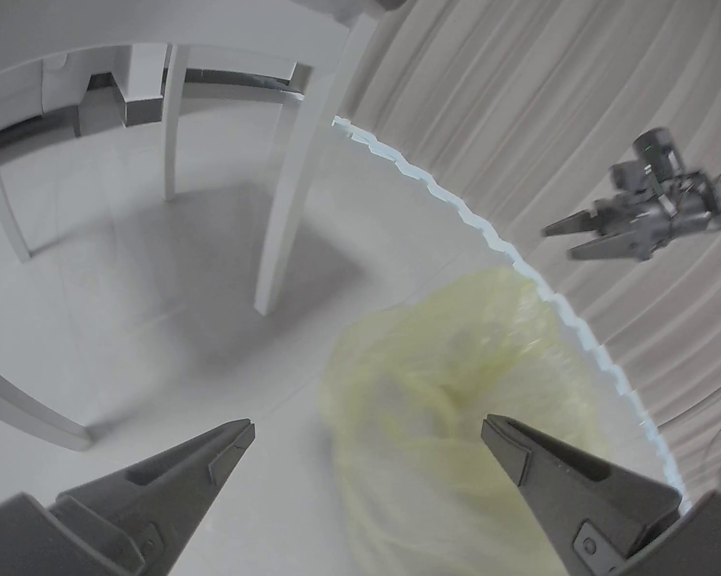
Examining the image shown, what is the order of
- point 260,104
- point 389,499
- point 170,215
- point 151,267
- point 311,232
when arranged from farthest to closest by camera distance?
point 260,104 → point 311,232 → point 170,215 → point 151,267 → point 389,499

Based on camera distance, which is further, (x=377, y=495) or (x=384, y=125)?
(x=384, y=125)

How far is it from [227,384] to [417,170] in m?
1.395

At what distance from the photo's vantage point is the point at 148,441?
0.216 metres

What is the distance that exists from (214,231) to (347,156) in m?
0.819

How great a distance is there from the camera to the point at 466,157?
1.140 meters

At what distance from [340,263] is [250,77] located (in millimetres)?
1744

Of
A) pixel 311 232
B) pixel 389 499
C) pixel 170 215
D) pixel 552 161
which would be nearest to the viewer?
pixel 389 499

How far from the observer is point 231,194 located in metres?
0.573

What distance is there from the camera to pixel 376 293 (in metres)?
0.557

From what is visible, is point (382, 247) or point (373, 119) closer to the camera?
point (382, 247)

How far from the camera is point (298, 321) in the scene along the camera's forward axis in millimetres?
428

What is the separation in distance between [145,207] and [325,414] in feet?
1.839

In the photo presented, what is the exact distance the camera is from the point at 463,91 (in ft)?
3.339

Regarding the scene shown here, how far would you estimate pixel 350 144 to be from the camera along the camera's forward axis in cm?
122.6

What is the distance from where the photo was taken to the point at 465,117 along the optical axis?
3.630ft

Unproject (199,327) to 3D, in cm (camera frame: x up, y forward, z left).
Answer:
(-6.0, 34.2, 24.6)

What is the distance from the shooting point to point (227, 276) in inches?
16.60

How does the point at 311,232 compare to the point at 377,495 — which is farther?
the point at 311,232

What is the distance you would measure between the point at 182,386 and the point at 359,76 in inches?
68.87

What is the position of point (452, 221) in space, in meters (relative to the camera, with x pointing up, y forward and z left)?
(0.307, 1.096, -0.421)

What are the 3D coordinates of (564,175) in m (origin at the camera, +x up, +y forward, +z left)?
(0.521, 0.889, -0.923)

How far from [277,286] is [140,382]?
0.240m
